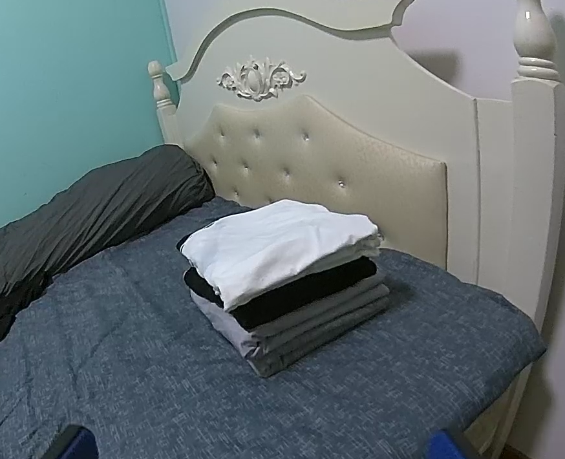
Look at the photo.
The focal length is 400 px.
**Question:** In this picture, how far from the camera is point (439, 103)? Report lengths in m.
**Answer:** 0.598m

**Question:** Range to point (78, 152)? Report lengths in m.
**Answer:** 1.332m

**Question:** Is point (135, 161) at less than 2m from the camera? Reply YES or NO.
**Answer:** YES

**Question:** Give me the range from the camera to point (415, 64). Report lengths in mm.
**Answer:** 600mm

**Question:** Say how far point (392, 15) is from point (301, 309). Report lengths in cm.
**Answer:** 50.1cm

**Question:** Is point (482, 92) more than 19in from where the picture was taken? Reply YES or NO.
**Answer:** YES

